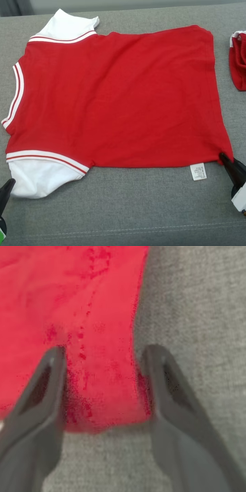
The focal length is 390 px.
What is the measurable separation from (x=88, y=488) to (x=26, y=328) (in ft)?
0.16

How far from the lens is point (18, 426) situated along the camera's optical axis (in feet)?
0.24

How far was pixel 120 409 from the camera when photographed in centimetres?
9.3

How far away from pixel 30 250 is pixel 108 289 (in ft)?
0.11

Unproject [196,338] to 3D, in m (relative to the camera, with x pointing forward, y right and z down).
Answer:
(0.103, 0.019, -0.008)

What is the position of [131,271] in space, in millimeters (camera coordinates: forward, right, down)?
(106, 2, -27)

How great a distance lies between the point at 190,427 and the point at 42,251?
0.07 m

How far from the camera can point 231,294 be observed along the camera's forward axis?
10.2 cm

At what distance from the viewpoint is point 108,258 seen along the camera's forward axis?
0.11 m

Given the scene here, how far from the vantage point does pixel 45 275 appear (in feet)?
0.38

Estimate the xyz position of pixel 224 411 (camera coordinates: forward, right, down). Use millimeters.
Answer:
(98, 24, 10)

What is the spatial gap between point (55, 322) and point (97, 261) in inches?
0.85

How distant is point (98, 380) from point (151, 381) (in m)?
0.01

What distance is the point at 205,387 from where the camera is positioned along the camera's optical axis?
10.1cm

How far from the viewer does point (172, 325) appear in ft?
0.35

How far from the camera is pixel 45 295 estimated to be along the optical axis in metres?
0.11

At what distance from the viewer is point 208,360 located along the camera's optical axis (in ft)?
0.33
